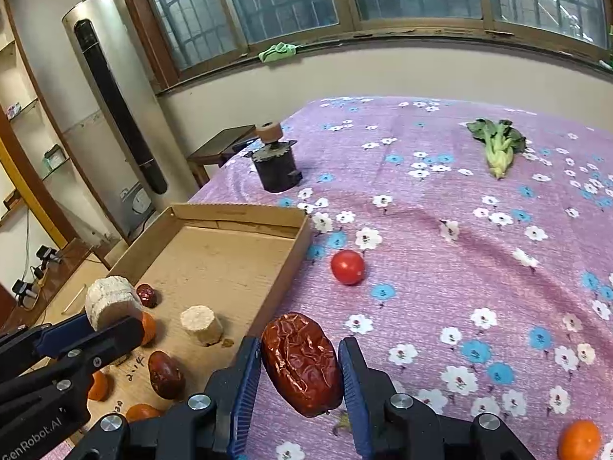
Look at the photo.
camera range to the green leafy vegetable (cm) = 33.7
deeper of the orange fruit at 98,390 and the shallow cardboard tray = shallow cardboard tray
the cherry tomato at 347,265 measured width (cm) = 3.0
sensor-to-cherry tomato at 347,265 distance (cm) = 25.4
